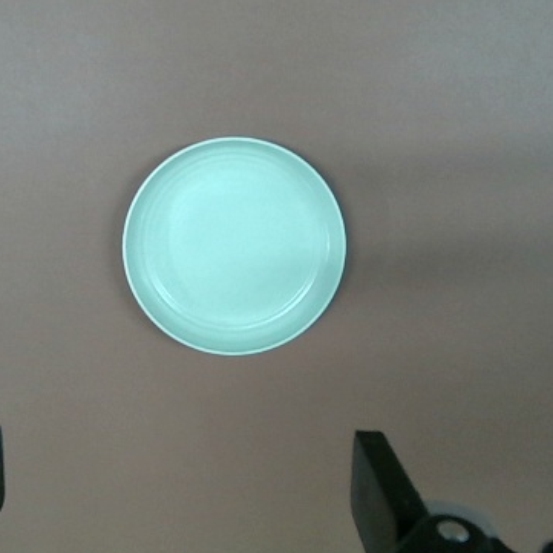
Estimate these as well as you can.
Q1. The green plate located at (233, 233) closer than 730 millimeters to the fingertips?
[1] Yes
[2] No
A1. 1

